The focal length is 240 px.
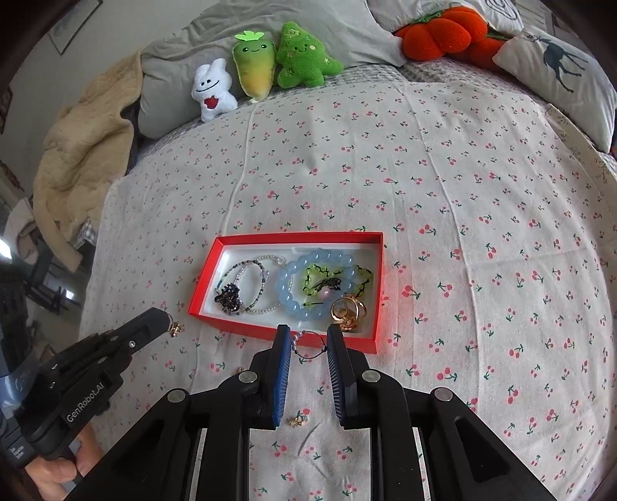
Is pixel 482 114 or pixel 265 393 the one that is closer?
pixel 265 393

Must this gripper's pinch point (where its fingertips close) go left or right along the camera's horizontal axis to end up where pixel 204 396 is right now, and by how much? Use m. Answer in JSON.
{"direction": "left", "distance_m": 0.038}

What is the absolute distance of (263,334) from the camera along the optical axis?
204 mm

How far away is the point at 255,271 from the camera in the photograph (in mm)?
232

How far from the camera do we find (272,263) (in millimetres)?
229

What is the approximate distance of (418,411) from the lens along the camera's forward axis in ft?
0.204

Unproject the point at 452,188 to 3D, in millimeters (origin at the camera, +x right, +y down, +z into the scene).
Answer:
(176, -102, 243)

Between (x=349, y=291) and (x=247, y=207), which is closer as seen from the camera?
(x=349, y=291)

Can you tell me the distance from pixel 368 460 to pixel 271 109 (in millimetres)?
529

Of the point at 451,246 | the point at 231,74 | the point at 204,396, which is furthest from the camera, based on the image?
the point at 231,74

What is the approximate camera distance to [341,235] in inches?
7.92

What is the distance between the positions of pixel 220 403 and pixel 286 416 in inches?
6.20

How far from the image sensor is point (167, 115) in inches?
21.33

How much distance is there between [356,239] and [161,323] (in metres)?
0.172

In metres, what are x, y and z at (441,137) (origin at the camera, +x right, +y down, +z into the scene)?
(0.200, -0.203, 0.278)

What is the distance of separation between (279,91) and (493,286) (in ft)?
2.035

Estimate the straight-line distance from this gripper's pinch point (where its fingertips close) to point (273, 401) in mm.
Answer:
62

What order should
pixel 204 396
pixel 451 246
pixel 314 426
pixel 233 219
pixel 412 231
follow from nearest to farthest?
1. pixel 204 396
2. pixel 314 426
3. pixel 451 246
4. pixel 412 231
5. pixel 233 219

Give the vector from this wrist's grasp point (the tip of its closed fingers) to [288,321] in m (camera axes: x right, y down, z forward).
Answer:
(-0.019, 0.006, 0.069)

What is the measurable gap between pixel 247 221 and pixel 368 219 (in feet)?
0.518

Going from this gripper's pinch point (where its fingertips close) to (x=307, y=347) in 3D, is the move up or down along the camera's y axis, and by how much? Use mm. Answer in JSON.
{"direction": "down", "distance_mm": 35}

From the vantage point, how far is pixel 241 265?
0.787 feet

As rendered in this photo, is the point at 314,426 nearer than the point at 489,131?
Yes

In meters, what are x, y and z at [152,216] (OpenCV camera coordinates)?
(-0.317, -0.112, 0.396)

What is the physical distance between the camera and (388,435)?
50 mm

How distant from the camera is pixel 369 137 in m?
0.312
